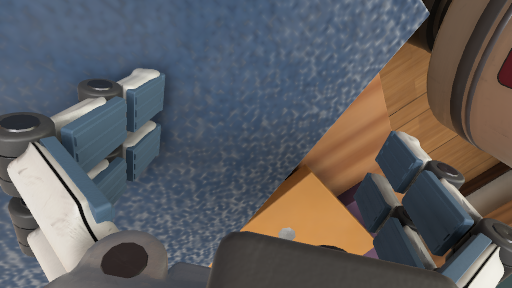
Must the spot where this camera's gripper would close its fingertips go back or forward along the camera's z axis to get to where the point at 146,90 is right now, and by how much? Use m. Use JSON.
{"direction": "back", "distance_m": 0.033}

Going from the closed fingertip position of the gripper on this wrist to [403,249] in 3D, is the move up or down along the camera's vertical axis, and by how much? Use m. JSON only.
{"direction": "down", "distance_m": 0.046}

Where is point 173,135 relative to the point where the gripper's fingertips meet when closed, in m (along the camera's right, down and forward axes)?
(-0.053, -0.003, 0.007)

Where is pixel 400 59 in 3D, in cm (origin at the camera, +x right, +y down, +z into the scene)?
(65.9, -38.5, 125.6)

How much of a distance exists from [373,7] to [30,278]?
273mm

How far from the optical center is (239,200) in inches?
8.10

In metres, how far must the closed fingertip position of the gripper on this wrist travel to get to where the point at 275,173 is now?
0.057

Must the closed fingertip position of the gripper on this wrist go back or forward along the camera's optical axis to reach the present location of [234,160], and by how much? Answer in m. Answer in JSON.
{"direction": "forward", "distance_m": 0.032}

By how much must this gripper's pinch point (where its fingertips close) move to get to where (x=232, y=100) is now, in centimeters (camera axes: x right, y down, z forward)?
(-1.9, -2.2, 0.6)

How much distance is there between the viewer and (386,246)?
12.4 cm

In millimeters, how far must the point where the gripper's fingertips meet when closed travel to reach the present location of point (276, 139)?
34

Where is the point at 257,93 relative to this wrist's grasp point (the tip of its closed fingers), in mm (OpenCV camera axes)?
(-5, -27, 8)

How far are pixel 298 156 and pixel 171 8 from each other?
0.124 meters

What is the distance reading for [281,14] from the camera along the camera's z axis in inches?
5.38

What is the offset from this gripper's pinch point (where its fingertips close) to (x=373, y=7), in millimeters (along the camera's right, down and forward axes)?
(58, -72, 0)

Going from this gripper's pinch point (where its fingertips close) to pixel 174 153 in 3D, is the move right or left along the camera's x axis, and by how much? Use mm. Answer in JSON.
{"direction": "left", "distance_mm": 54}

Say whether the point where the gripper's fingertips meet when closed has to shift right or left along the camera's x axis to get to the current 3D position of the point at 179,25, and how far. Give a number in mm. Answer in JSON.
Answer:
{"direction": "left", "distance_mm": 40}

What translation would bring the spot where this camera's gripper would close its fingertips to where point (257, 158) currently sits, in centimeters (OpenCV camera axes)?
(-0.5, 1.2, 3.7)

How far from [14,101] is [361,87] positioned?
0.610 ft

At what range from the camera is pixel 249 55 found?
0.144 meters
